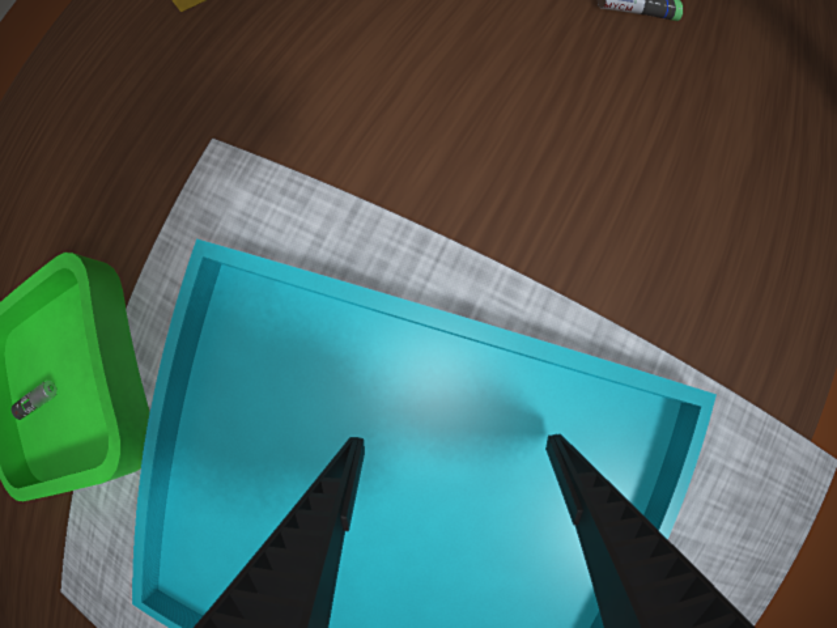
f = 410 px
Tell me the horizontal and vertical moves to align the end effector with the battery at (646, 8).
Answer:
10.9 cm right; 19.4 cm up.
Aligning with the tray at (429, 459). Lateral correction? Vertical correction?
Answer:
0.9 cm left; 1.1 cm down.
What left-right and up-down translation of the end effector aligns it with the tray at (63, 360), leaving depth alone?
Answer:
20.6 cm left; 1.2 cm up.
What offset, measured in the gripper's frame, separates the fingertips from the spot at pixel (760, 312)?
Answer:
14.8 cm right; 4.2 cm up; 2.7 cm forward.
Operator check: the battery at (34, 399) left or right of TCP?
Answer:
Left.
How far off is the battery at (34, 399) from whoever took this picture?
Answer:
15.4 cm.
